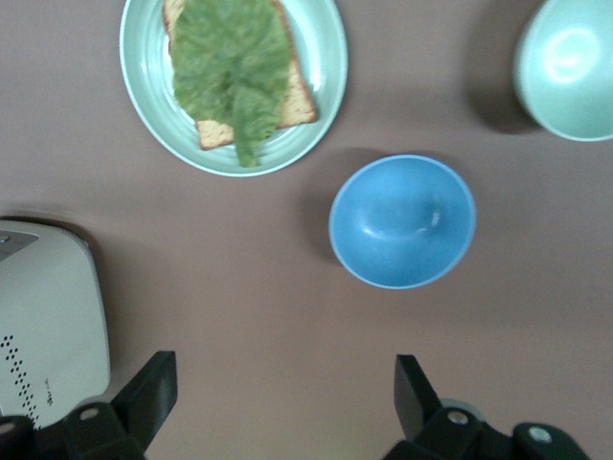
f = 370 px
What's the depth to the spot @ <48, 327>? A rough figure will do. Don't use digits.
thirty-five centimetres

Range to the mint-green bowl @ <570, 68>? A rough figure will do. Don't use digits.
thirty-three centimetres

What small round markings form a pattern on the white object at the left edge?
Dots

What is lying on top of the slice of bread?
A green lettuce leaf

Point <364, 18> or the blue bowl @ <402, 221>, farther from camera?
the blue bowl @ <402, 221>

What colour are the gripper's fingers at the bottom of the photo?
Black

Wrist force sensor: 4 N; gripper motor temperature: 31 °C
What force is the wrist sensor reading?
The wrist force sensor reads 4 N.

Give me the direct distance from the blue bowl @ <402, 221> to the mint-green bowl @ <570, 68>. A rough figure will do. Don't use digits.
twenty centimetres

